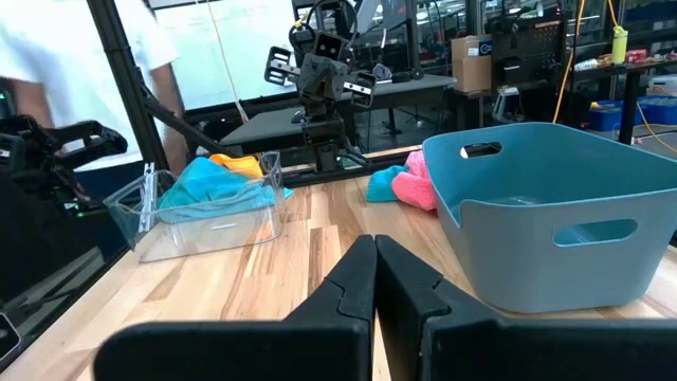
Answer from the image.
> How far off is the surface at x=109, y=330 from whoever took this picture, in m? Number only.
0.387
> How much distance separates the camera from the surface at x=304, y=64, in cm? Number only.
54.5
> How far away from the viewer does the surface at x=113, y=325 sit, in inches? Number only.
15.5
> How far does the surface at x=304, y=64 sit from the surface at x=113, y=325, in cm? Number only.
43.8
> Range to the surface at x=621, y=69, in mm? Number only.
2390
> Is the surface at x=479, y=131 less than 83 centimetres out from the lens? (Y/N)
Y.
